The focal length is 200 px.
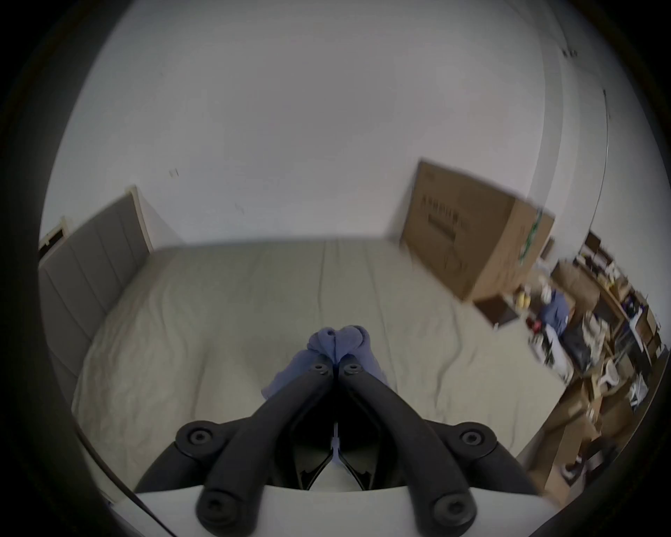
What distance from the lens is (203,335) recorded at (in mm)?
454

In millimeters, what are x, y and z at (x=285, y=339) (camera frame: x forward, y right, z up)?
(496, -134, -187)

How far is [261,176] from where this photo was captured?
2.583 feet

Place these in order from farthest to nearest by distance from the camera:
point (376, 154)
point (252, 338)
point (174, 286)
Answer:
point (376, 154)
point (174, 286)
point (252, 338)

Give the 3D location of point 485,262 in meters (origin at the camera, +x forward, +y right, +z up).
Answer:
(0.637, 0.585, 0.025)

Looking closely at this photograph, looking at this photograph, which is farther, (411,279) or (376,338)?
(411,279)

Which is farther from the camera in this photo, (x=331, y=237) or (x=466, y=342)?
(x=331, y=237)

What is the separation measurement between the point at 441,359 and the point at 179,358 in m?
0.720

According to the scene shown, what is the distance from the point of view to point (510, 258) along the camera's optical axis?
56.9cm

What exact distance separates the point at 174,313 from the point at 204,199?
0.562 meters

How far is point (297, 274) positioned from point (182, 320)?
1.429 ft

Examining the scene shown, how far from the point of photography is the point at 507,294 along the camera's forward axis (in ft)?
2.467

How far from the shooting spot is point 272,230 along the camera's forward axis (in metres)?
0.957

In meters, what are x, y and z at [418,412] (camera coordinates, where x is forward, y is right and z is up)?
(0.356, 0.192, -0.333)

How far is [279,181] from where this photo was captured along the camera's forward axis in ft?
2.696

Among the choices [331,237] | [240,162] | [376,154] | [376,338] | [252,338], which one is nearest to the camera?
[252,338]

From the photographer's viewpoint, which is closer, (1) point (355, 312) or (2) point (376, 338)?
(2) point (376, 338)

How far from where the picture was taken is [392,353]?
1.618 feet

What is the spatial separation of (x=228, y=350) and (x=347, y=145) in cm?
91.0

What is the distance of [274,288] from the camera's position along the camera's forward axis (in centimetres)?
65.1

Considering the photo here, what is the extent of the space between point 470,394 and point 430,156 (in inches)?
41.90

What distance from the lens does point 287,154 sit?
2.491 feet

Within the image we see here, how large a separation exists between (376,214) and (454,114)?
2.449 ft
